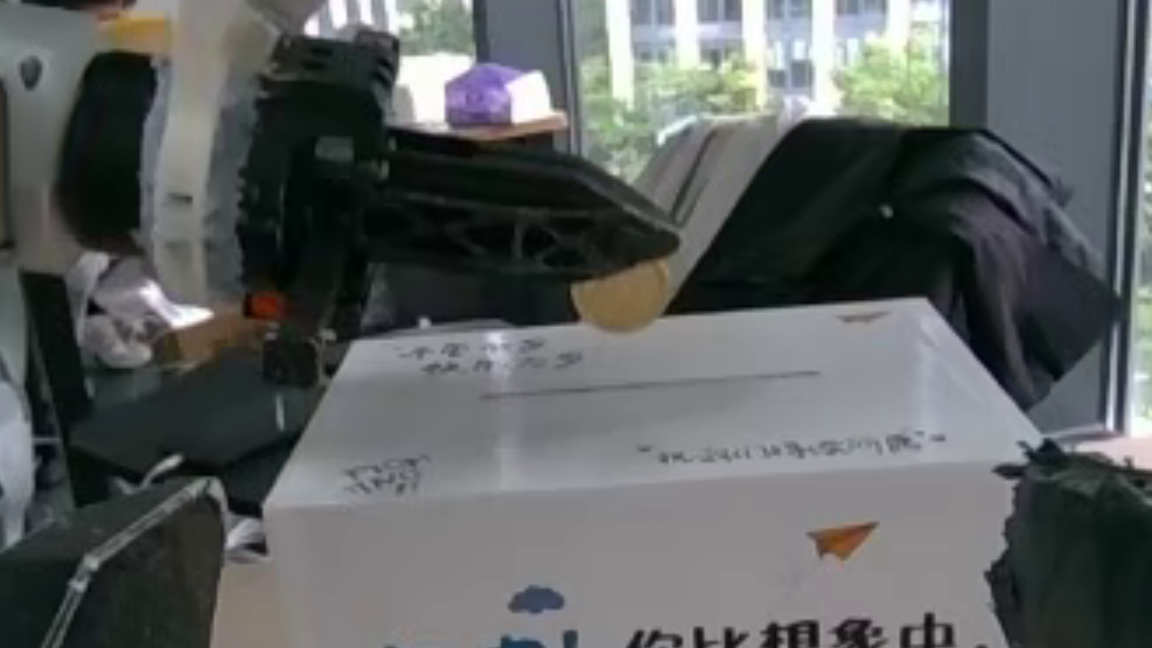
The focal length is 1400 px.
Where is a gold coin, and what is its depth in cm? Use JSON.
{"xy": [625, 292], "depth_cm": 35.9}
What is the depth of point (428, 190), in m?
0.325
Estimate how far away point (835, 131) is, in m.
0.885
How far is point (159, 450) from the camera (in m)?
0.885
